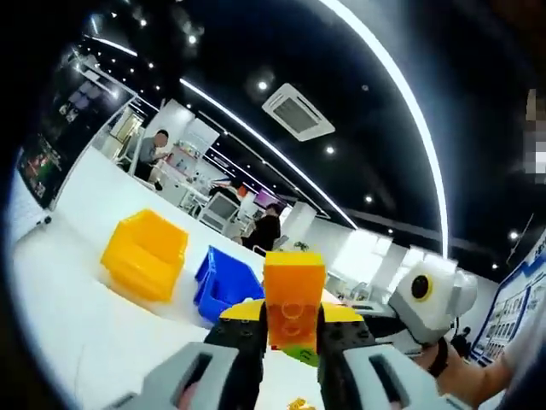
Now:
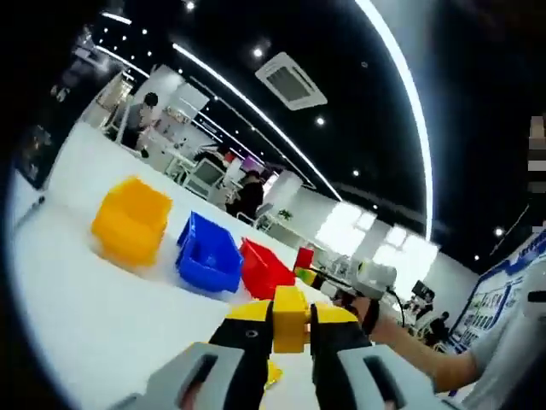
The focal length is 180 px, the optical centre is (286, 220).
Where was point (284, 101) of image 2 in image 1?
[292, 132]
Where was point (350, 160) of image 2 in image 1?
[361, 187]
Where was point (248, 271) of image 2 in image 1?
hidden
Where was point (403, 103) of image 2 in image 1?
[407, 122]
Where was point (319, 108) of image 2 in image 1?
[327, 137]
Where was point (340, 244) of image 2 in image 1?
[357, 272]
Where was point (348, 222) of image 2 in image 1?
[365, 249]
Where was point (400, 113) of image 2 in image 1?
[406, 132]
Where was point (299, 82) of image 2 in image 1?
[305, 112]
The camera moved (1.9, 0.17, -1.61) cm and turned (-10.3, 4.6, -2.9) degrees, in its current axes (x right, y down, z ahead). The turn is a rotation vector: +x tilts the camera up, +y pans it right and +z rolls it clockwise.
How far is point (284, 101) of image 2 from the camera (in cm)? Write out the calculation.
Match in image 1: (292, 132)
Lens distortion: too large to triangulate
Depth ≈ 240.6 cm
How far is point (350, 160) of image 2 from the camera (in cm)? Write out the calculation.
Match in image 1: (361, 187)
Lens distortion: too large to triangulate
Depth ≈ 354.3 cm
